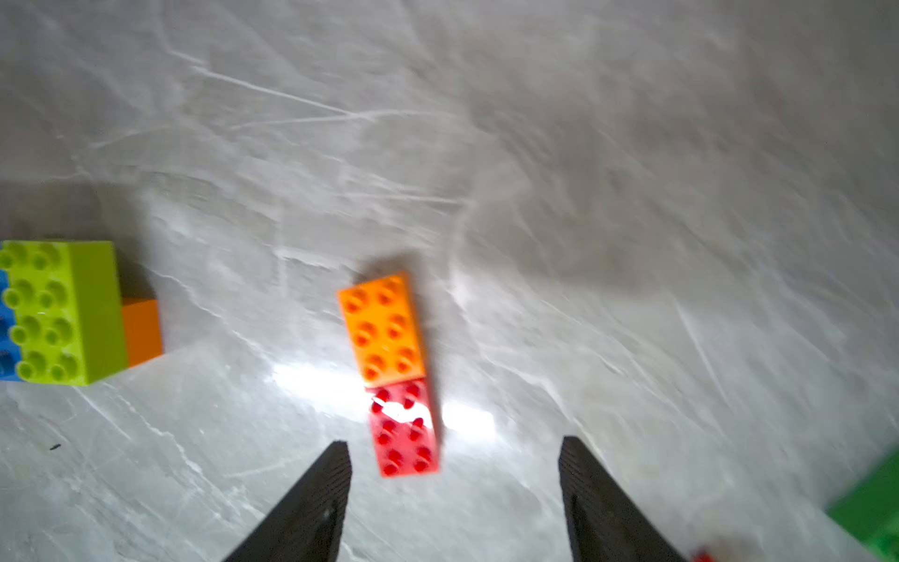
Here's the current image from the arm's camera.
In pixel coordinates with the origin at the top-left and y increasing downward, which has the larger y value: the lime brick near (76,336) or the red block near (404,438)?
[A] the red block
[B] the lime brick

A

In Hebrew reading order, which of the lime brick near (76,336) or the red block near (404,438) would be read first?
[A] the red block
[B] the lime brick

A

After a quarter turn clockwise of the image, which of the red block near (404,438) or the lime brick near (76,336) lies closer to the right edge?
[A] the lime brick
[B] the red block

A

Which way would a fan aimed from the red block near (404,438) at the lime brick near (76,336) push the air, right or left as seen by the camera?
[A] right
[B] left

B

